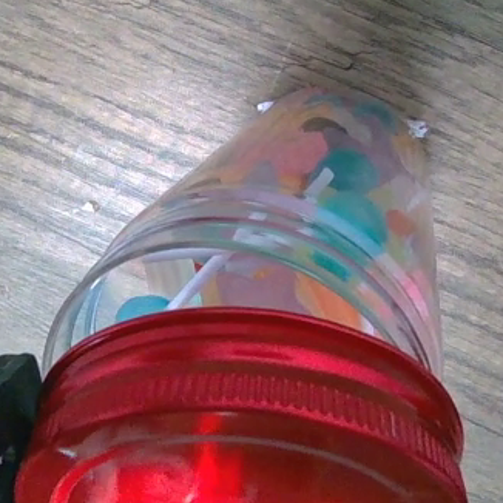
Query: Say whether the red lid @ [195, 426] is less than 11 millimeters from the pincer tips.
Result: No.
Query: How far does the jar @ [243, 392] sit to either side of the jaws, in millimeters?
Result: Left 4 millimeters.
